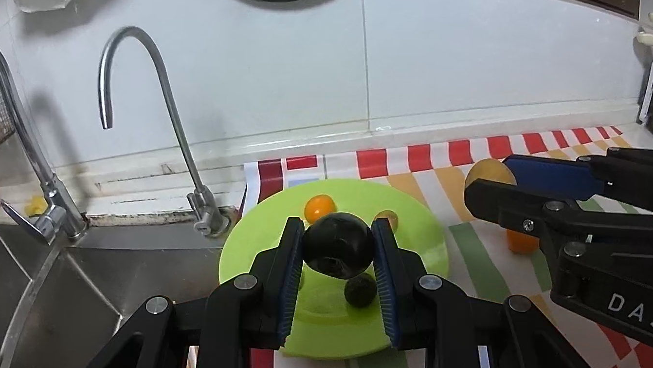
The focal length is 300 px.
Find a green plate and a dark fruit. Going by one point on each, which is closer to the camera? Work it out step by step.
Green plate: at (328, 328), depth ≈ 20.8 cm
Dark fruit: at (339, 242), depth ≈ 10.5 cm
Depths: 10.5 < 20.8
Closer: dark fruit
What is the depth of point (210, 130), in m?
0.39
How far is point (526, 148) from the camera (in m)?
0.41
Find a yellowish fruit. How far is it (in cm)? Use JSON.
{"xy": [485, 169], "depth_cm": 13.9}
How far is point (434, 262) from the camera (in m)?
0.25
